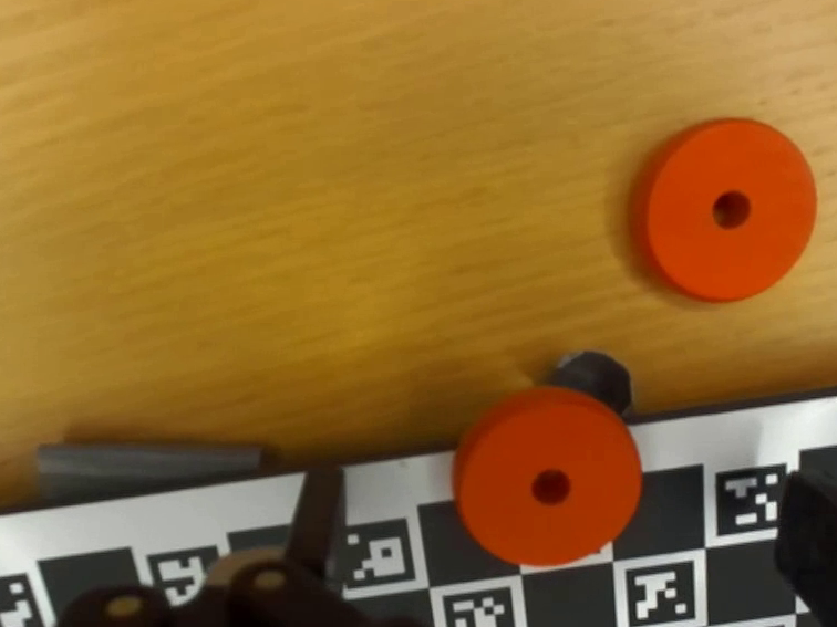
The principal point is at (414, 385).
### Along the camera axes (x right, y down, z forward), how far is the orange disc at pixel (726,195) from the camera in each direction? Give signed values in cm.
(6.6, -4.0, 17.0)

